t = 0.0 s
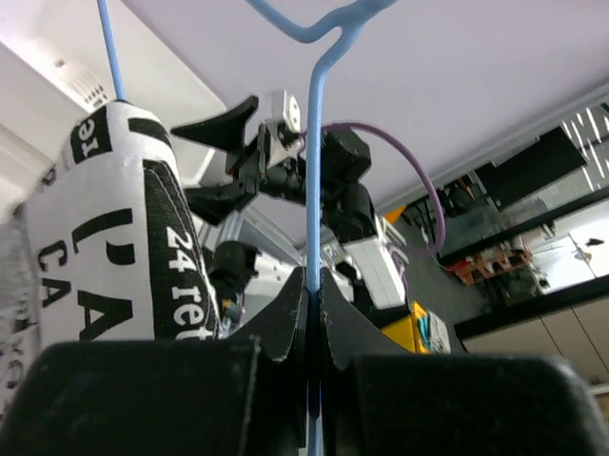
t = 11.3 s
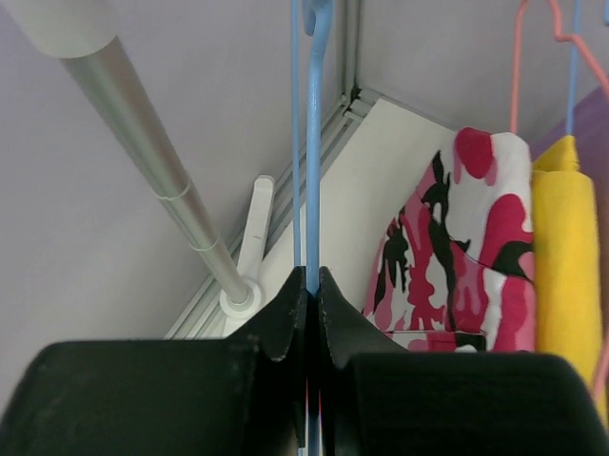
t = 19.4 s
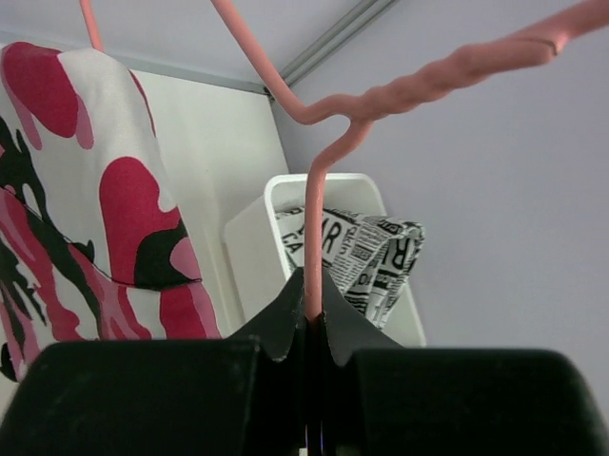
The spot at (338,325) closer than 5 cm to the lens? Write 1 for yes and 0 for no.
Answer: 0
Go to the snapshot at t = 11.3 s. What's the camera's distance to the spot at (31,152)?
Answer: 24.7 cm
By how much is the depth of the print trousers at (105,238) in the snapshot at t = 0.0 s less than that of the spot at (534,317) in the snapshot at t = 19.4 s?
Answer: 39.5 cm
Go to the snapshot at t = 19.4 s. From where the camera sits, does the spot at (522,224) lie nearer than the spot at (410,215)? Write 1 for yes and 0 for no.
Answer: 1
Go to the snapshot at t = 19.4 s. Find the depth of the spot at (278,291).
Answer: 50.3 cm
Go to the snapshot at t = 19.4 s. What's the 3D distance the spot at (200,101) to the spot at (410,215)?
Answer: 43.7 cm
